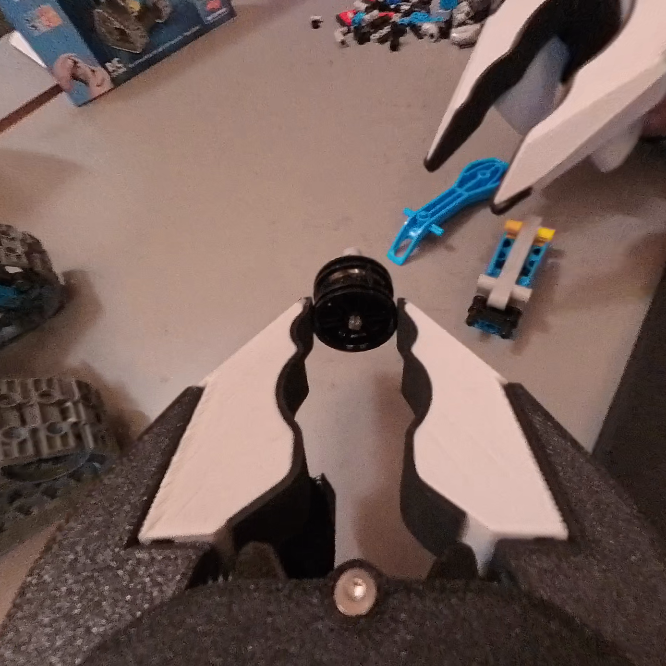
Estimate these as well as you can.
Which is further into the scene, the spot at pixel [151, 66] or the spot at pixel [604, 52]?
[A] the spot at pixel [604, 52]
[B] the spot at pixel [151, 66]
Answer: B
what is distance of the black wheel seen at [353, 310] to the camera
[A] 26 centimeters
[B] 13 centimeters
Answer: B
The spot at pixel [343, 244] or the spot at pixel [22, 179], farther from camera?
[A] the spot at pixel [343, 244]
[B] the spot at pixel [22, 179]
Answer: B
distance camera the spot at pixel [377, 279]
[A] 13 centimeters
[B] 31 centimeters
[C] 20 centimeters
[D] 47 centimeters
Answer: A
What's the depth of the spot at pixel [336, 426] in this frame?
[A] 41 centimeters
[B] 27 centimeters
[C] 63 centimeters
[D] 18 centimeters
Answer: D
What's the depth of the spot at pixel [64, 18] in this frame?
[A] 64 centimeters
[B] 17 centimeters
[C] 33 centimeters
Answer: C
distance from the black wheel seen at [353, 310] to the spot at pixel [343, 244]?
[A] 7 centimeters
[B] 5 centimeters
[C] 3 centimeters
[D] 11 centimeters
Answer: D
